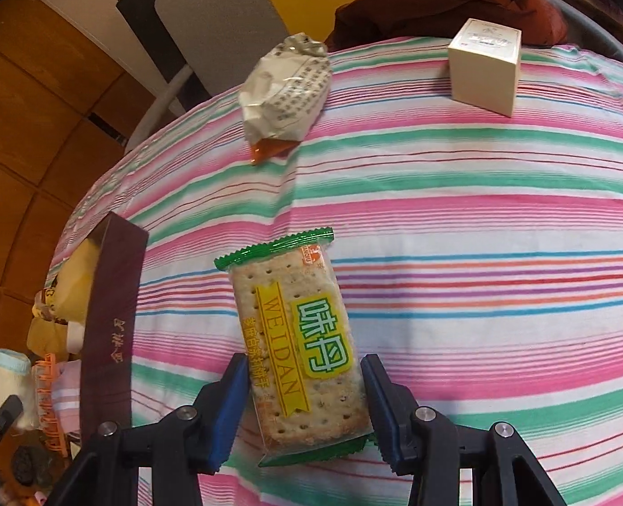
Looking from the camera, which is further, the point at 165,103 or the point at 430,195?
the point at 165,103

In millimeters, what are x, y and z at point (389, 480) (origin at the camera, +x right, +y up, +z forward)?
(40, -109, 97)

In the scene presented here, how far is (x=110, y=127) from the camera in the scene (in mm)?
726

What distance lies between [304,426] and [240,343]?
0.266ft

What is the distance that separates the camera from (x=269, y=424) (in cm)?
9.6

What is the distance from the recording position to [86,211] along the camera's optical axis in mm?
456

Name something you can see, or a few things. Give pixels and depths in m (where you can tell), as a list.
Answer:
- crumpled snack bag [285, 93]: 0.173 m
- cream carton [486, 63]
- container [114, 313]: 0.197 m
- cracker packet [294, 354]: 0.105 m

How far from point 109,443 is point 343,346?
0.305ft

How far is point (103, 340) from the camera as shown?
179mm

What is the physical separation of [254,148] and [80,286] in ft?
0.724

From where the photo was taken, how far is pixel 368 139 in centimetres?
19.4

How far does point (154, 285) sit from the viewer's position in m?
0.220

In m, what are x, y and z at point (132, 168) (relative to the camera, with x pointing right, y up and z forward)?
(-0.307, 0.156, 0.394)

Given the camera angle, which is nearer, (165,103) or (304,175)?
(304,175)

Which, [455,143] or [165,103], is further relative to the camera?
[165,103]

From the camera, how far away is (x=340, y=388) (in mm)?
99

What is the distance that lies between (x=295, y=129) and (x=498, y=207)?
0.148 meters

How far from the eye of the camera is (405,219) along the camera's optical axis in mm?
156
